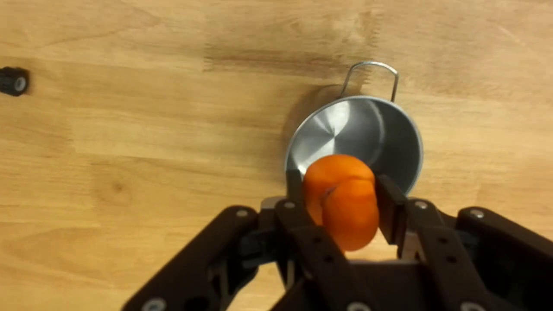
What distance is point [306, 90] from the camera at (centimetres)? That's 27cm.
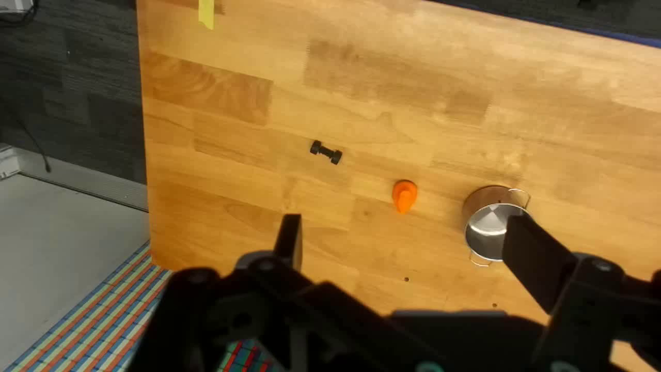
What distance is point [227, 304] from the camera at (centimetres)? That's 11cm.
